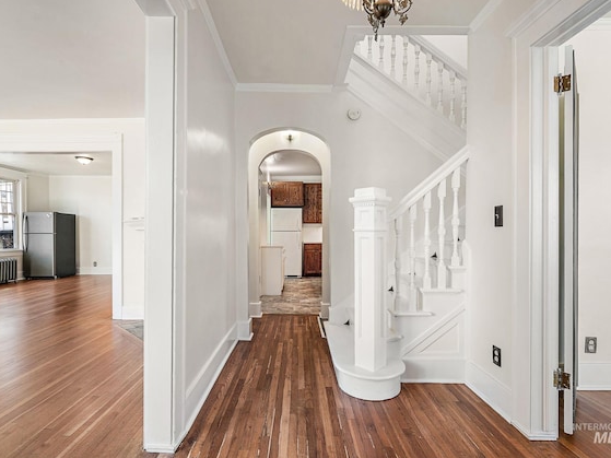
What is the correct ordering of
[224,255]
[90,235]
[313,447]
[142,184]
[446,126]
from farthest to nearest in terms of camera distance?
[90,235]
[142,184]
[446,126]
[224,255]
[313,447]

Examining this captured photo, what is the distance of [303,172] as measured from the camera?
8.23 meters

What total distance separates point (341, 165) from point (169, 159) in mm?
2144

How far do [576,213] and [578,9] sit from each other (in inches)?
38.1

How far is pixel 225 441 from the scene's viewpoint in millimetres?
1749

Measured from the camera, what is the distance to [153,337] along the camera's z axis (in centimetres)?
168

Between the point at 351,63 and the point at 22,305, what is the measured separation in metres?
5.61

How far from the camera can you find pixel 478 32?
240 cm

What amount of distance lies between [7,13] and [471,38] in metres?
3.14

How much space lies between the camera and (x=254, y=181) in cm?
471

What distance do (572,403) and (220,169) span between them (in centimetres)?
267

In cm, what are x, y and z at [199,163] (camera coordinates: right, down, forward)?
(-66, -41, 213)

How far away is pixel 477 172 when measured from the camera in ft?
7.77

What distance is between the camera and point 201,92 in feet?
7.18

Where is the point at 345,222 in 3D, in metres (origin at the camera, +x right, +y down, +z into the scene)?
(0.42, -0.07, 3.61)

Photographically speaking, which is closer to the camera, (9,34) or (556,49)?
(556,49)

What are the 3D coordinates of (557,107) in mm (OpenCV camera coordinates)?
(1312, -631, 1812)

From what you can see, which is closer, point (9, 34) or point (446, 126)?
point (9, 34)

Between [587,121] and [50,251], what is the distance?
9.40 m

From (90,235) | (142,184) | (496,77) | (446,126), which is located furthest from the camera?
(90,235)

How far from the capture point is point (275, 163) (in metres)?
7.20

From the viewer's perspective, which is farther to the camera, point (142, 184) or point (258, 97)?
point (142, 184)

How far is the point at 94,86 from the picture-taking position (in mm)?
3405
